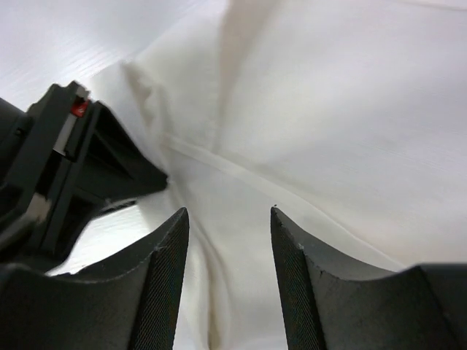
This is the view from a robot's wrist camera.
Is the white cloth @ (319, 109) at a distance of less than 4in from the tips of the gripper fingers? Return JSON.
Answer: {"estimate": true}
